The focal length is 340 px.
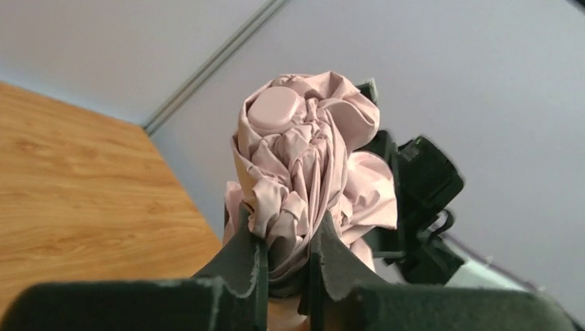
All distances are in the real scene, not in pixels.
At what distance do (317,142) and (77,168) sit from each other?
606 millimetres

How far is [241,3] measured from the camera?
2.812 ft

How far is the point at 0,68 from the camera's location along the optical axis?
0.592m

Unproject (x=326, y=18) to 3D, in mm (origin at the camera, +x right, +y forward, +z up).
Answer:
(86, 866, 370)

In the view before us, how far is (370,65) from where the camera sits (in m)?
0.823

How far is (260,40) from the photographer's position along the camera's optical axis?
35.91 inches

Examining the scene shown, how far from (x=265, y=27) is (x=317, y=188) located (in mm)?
888

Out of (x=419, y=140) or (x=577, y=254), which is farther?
(x=577, y=254)

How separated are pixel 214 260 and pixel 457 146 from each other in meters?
0.770

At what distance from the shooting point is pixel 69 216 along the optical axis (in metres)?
0.491

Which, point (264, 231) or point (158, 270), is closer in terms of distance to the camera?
point (264, 231)

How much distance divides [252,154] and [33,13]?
0.663m

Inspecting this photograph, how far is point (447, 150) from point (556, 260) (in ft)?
0.994

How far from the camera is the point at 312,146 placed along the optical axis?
0.366ft

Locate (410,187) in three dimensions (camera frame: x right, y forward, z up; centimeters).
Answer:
(11.7, 34.0, -2.2)

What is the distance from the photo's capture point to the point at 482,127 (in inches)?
29.14

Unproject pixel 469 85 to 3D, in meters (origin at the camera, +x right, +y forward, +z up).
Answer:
(0.394, 0.757, 0.178)

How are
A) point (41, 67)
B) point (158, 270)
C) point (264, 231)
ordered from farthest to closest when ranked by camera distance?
point (41, 67) > point (158, 270) > point (264, 231)

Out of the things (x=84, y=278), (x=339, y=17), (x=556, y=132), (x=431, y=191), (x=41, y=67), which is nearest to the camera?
(x=431, y=191)

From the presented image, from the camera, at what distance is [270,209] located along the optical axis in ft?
0.320

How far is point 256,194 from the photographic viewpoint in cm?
9.7

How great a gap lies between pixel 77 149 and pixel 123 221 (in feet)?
0.553
